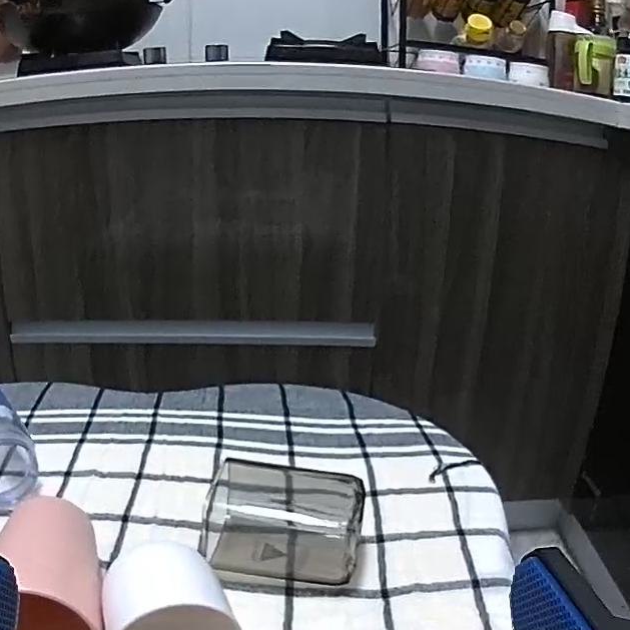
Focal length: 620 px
<question>Were the wrist camera rolled upside down about its lens axis, would the smoky grey square cup located at column 282, row 517 show up to the left or right of the pink cup located at column 49, row 593?</question>
<answer>left</answer>
<question>If this photo were cut into a left photo and a right photo, which one, left or right, would the white cup located at column 168, row 621 mostly fit into?</question>
<answer>left</answer>
<question>If you crop this photo a little at a time from the top edge, which of the smoky grey square cup located at column 282, row 517 or the wok gets cut off first?</question>
<answer>the wok</answer>
<question>If the image is covered over from the bottom upward, is the pink cup located at column 49, row 593 hidden before the wok?</question>
<answer>yes</answer>
<question>Is it accurate to tell a viewer of this photo that the white cup located at column 168, row 621 sits on the right side of the pink cup located at column 49, row 593?</question>
<answer>yes</answer>
<question>Is a small rightward camera yaw a good way to centre the wok?</question>
<answer>no</answer>
